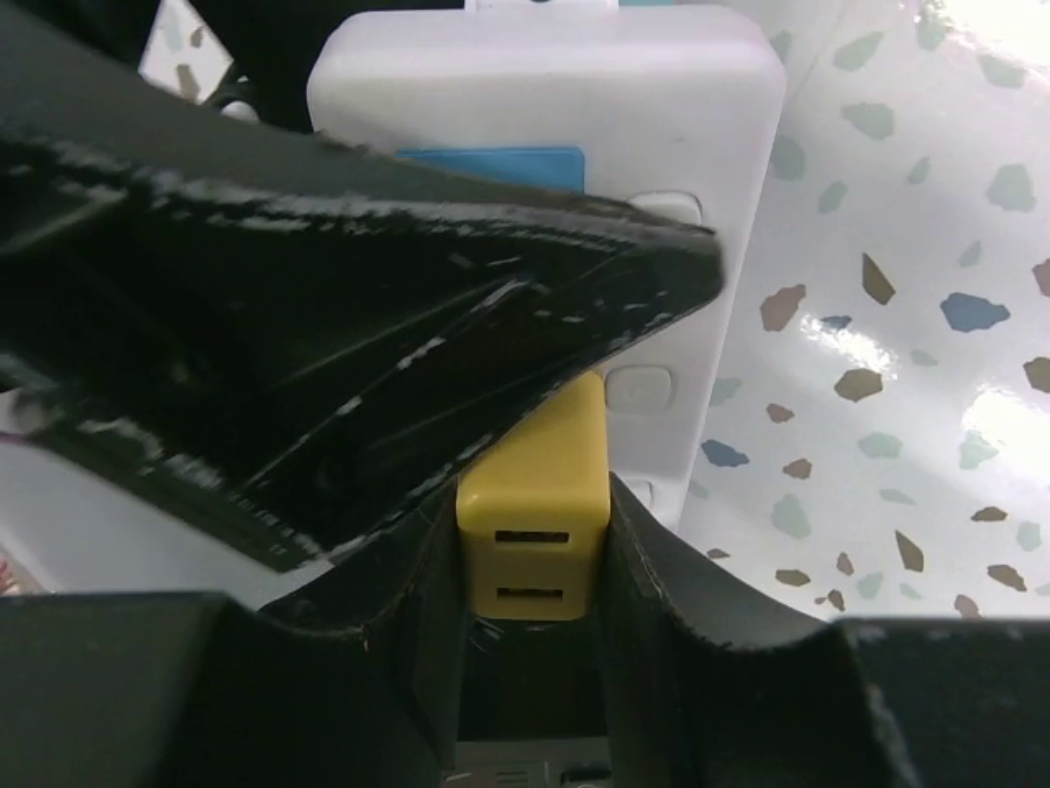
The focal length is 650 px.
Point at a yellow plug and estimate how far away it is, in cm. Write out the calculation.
Location: (529, 493)
Edges: (456, 497), (609, 497)
Apparent size = 609 − 456 = 153 px
Actual size ≈ 2.6 cm
Distance from the camera = focal length × actual size / apparent size = 650 × 2.6 / 153 = 11.0 cm
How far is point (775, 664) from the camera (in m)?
0.042
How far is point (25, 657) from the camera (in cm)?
3.2
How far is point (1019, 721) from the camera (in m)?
0.030
